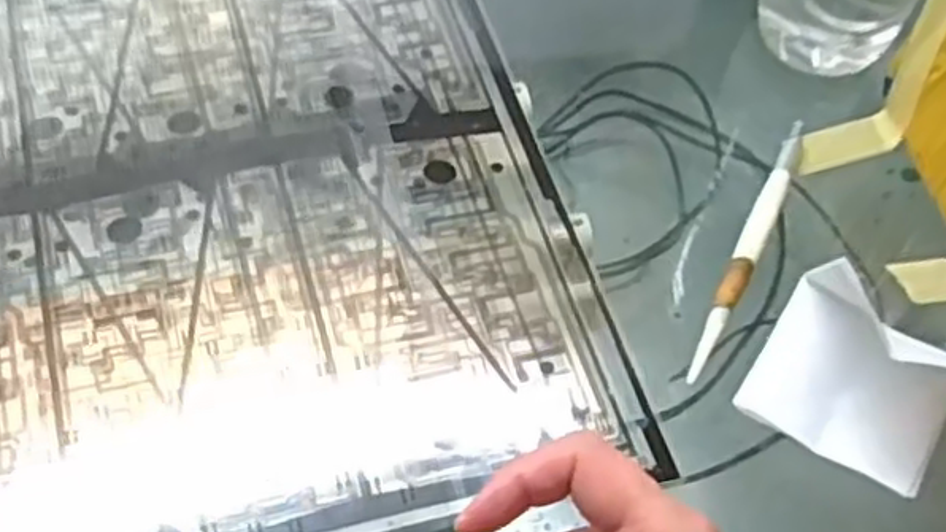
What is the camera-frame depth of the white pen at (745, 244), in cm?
39.6
